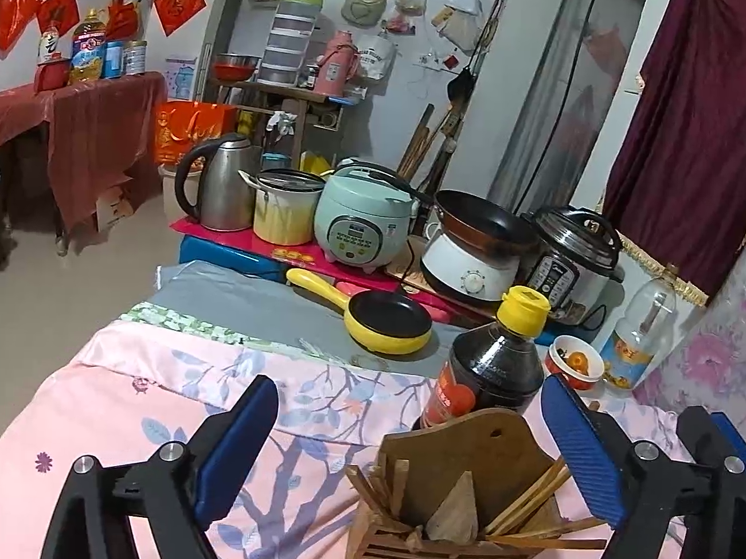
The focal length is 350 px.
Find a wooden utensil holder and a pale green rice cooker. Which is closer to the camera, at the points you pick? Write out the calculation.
Wooden utensil holder: pixel (449, 540), depth: about 19.6 cm
Pale green rice cooker: pixel (360, 219), depth: about 70.0 cm
Comparison: 19.6 < 70.0
Closer to the camera: wooden utensil holder
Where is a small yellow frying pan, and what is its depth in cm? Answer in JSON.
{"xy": [389, 319], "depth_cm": 59.0}
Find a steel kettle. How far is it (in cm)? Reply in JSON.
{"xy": [220, 184], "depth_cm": 70.4}
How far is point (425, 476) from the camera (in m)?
0.24
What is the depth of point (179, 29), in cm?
132.0
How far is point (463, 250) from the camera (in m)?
0.74
